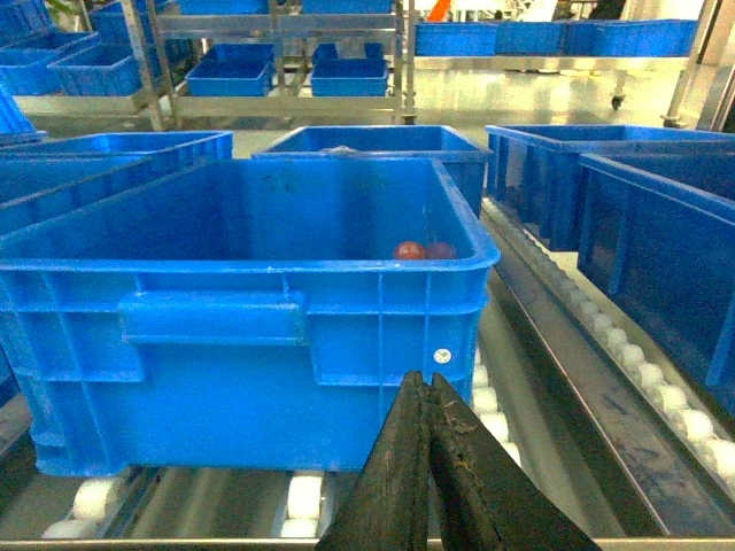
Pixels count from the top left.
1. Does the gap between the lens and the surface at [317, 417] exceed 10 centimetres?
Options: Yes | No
Yes
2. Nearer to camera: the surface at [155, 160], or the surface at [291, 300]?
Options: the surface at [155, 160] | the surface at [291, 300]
the surface at [291, 300]
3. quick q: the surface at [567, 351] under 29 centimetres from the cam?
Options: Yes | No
No
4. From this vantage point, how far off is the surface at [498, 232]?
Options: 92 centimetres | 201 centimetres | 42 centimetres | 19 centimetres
92 centimetres
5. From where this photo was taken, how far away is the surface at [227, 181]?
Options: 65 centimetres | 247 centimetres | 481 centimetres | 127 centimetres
65 centimetres
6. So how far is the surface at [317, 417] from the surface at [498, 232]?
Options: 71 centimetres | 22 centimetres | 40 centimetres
71 centimetres
